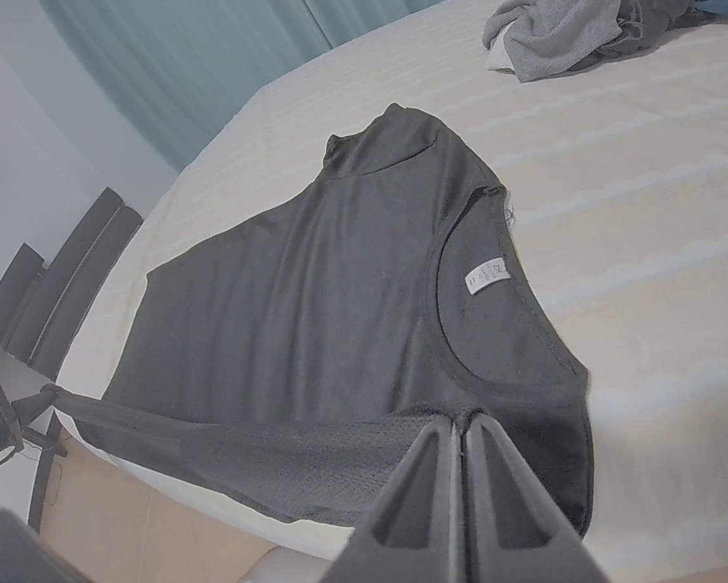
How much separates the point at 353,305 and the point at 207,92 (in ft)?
6.928

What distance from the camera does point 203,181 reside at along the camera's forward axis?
0.850m

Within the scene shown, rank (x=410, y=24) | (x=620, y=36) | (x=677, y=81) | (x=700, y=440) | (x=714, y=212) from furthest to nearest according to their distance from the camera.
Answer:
(x=410, y=24) > (x=620, y=36) > (x=677, y=81) > (x=714, y=212) > (x=700, y=440)

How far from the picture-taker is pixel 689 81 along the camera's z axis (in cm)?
19.1

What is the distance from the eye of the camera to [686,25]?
22.4 centimetres

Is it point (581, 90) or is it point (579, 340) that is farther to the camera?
point (581, 90)

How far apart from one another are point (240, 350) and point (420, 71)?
538 millimetres

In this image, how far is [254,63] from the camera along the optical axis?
5.080 ft

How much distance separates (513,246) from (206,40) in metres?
2.068

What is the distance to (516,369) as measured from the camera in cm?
17.9

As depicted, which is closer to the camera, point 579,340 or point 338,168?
point 579,340

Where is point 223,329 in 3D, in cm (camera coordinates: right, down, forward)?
(-15.5, 4.3, 37.1)

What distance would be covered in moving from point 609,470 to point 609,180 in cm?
21.0

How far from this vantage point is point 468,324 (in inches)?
8.42

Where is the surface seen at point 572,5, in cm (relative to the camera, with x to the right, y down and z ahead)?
(23.6, -35.1, 25.9)

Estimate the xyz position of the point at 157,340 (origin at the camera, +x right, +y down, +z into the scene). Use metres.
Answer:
(-0.297, 0.074, 0.459)

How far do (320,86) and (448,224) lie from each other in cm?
77.3

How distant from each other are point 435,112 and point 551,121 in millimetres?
171

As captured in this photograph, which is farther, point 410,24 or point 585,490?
point 410,24

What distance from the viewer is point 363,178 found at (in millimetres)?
383

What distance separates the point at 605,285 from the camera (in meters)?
0.172

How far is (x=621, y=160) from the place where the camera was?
0.672 ft

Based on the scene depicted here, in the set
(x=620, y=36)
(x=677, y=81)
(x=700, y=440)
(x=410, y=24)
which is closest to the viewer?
(x=700, y=440)
